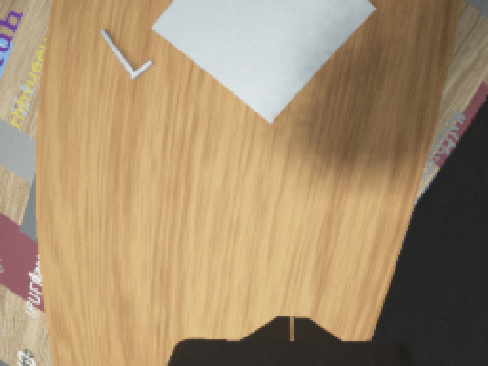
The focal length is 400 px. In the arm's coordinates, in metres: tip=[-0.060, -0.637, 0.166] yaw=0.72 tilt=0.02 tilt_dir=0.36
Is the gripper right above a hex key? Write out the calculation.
Hex key: pixel (124, 60)
Where the gripper would land: (289, 209)
Gap right in the image ≈ -0.119 m
Gap up in the image ≈ 0.116 m
Image right, in the arm's axes = (cos(yaw), sin(yaw)) = (cos(0.72), sin(0.72)) = (0.752, 0.659)
Image up, in the arm's axes = (-sin(yaw), cos(yaw)) = (-0.659, 0.752)
Move = gap right · image right + gap up · image up = -0.119 · (0.752, 0.659) + 0.116 · (-0.659, 0.752) = (-0.166, 0.009) m
Goal = tip + move = (-0.060, -0.637) + (-0.166, 0.009) = (-0.226, -0.628) m
Distance to move = √((-0.166)² + 0.009²) = 0.166 m
Lined up (within 0.02 m)? 0.166 ≥ 0.02, so no
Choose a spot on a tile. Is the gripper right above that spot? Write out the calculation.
Tile: pixel (264, 16)
Where the gripper would land: (289, 209)
Gap right in the image ≈ -0.018 m
Gap up in the image ≈ 0.140 m
Image right, in the arm's axes = (cos(yaw), sin(yaw)) = (cos(0.72), sin(0.72)) = (0.752, 0.659)
Image up, in the arm's axes = (-sin(yaw), cos(yaw)) = (-0.659, 0.752)
Move = gap right · image right + gap up · image up = -0.018 · (0.752, 0.659) + 0.140 · (-0.659, 0.752) = (-0.106, 0.093) m
Goal = tip + move = (-0.060, -0.637) + (-0.106, 0.093) = (-0.166, -0.544) m
Distance to move = √((-0.106)² + 0.093²) = 0.141 m
Lined up (within 0.02 m)? 0.141 ≥ 0.02, so no
